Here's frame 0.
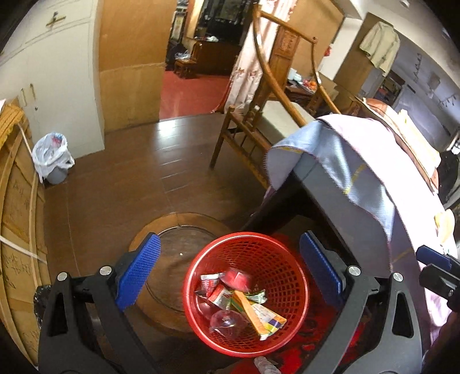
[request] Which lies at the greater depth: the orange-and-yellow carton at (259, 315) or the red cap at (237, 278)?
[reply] the red cap
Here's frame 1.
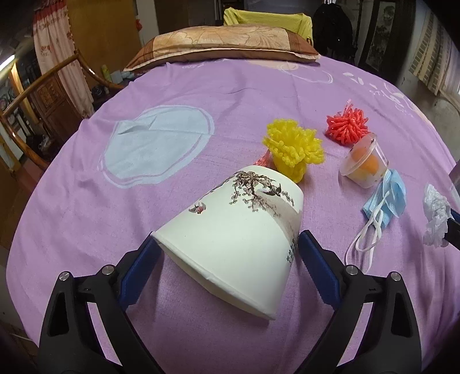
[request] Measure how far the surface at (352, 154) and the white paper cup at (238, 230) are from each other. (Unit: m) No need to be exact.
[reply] approximately 0.15 m
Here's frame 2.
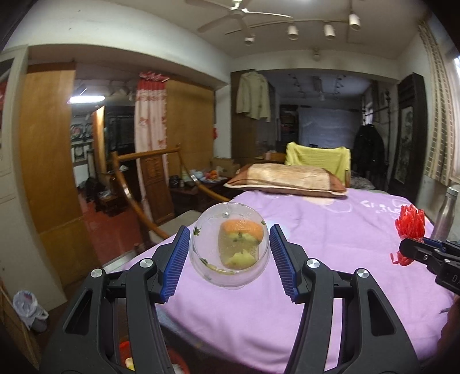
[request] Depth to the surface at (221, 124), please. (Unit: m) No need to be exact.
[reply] approximately 2.76 m
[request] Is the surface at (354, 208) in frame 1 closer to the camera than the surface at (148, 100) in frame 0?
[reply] yep
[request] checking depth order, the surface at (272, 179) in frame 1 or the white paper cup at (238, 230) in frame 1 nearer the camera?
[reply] the white paper cup at (238, 230) in frame 1
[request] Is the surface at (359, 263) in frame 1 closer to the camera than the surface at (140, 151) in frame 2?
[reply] yep
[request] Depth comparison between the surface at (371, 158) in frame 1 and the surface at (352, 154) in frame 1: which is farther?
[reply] the surface at (352, 154) in frame 1
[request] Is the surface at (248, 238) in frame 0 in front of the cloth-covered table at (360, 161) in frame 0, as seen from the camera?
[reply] nope
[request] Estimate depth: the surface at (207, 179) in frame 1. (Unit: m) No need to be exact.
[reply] approximately 0.16 m
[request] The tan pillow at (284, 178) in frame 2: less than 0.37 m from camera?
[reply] nope
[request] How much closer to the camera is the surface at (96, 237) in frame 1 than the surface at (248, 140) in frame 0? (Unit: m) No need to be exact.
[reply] 0.75 m
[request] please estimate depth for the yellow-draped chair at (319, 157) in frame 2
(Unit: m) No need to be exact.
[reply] approximately 1.37 m
